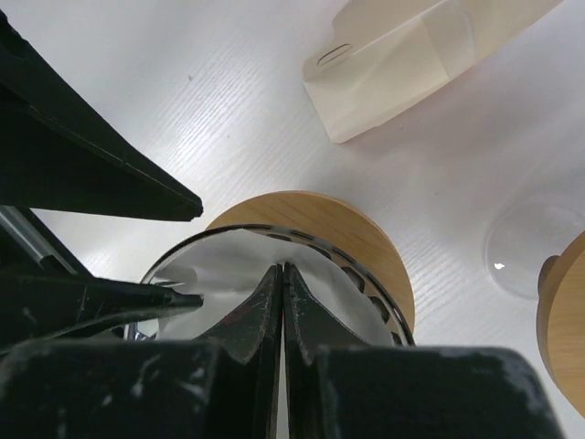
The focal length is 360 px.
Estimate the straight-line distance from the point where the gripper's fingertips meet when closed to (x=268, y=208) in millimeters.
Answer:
38

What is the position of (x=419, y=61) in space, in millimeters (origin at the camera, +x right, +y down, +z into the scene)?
(99, -125, 276)

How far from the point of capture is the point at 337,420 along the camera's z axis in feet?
0.10

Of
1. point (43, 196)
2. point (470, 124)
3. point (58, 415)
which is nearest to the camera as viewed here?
point (58, 415)

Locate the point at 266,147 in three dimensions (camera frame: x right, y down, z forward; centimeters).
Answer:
(-2.2, -6.5, 31.1)

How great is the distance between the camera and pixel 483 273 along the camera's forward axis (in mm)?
294

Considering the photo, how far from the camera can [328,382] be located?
32mm

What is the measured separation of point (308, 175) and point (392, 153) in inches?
2.82

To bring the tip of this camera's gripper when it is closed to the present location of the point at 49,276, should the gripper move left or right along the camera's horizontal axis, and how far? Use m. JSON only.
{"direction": "left", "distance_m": 0.048}

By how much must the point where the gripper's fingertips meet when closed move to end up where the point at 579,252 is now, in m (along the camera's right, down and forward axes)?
(0.125, -0.007, 0.000)

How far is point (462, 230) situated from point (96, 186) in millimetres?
270

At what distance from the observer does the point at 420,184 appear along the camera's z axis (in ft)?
0.96

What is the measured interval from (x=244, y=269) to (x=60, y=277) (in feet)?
0.22

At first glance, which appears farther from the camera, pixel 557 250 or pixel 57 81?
pixel 557 250

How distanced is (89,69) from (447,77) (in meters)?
0.32

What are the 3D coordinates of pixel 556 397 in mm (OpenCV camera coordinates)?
(223, 148, 299)

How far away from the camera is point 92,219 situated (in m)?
0.36

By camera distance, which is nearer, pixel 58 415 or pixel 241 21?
pixel 58 415

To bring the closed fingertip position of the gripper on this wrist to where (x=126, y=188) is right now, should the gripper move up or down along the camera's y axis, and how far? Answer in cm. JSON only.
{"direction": "up", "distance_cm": 3.1}

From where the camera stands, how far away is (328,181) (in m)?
0.31

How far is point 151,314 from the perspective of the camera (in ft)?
0.36

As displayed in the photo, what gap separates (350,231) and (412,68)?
18.1 centimetres

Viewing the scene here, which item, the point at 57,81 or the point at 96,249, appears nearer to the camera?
the point at 57,81

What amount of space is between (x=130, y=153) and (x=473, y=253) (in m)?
0.28

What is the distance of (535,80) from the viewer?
0.863ft

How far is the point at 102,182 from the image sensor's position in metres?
0.11

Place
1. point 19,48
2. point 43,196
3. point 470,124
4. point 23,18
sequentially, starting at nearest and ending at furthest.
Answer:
point 19,48 < point 43,196 < point 470,124 < point 23,18
